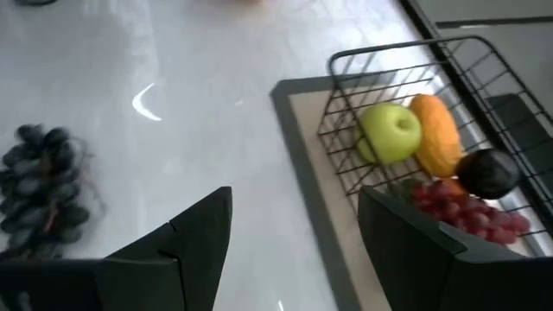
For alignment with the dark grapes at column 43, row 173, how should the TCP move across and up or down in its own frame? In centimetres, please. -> 21.3 cm to the left, 4.6 cm down
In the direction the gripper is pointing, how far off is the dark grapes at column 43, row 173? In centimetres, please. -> 12.9 cm
